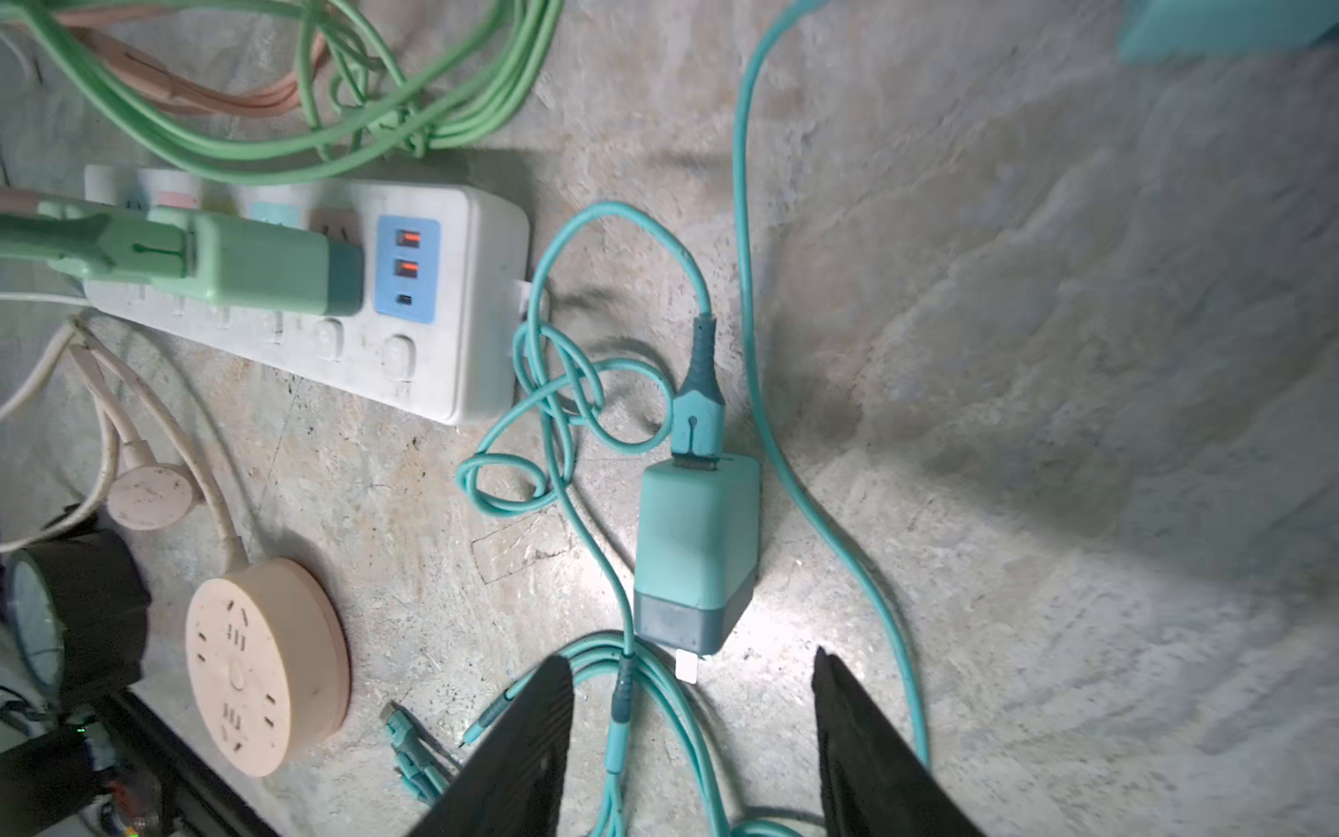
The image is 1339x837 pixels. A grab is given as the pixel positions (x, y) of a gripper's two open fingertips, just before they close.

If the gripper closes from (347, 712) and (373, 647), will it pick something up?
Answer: No

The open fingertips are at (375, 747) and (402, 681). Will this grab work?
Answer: No

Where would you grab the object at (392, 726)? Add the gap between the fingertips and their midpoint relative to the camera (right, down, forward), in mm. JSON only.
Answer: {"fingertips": [[401, 787], [437, 718]], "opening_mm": 52, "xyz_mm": [-135, 160, 234]}

